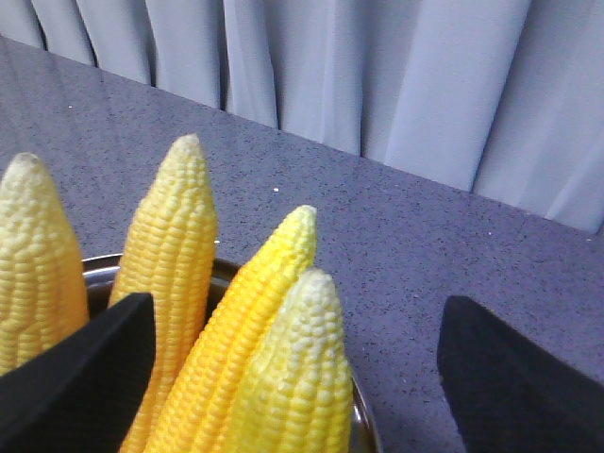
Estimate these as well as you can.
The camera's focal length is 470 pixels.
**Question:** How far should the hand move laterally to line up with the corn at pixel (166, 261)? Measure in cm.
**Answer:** left by 6 cm

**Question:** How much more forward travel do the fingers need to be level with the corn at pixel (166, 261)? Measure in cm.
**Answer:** approximately 9 cm

